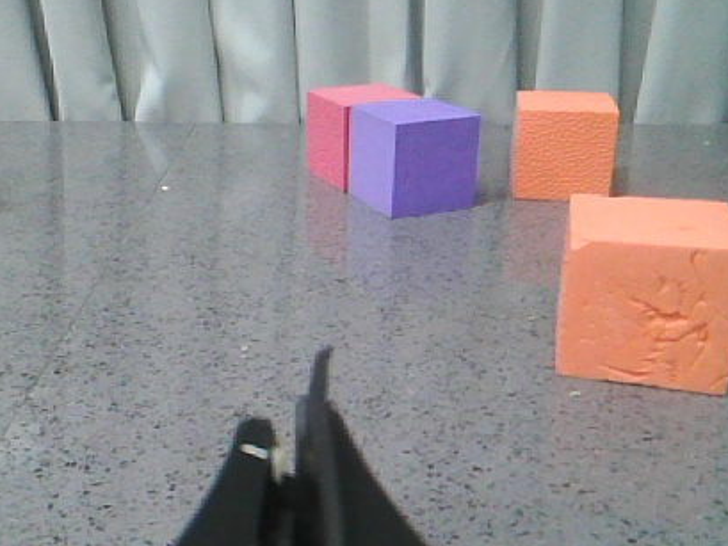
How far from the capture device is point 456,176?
0.544 m

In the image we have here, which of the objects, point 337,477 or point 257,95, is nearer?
point 337,477

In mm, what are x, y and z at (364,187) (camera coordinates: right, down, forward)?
(0, -55, 560)

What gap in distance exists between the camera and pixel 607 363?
1.172 ft

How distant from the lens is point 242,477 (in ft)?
0.310

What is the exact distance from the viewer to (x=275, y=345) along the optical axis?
1.237ft

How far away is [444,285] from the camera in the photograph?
44.3 cm

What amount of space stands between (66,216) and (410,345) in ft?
0.844

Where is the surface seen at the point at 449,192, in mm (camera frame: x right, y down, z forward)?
(52, -49, 546)

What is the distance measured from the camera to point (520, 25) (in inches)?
29.86

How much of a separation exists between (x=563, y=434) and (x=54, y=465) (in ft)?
0.582

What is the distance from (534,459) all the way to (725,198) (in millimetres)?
347

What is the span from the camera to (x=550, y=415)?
0.335m

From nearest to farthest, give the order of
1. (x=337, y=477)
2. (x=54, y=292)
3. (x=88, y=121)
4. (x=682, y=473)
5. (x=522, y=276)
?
1. (x=337, y=477)
2. (x=682, y=473)
3. (x=54, y=292)
4. (x=522, y=276)
5. (x=88, y=121)

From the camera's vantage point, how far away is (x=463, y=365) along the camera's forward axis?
367mm

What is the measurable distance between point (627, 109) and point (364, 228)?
1.246 feet

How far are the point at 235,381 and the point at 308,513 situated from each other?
0.259m

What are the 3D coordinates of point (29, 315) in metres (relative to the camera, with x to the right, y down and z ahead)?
(-0.155, 0.020, 0.396)

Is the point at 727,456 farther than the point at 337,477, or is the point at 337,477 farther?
the point at 727,456

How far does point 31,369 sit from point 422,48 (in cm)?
51.2

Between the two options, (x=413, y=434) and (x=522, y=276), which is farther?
(x=522, y=276)

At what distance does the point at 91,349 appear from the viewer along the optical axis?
0.367m

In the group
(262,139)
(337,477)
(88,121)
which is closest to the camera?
(337,477)
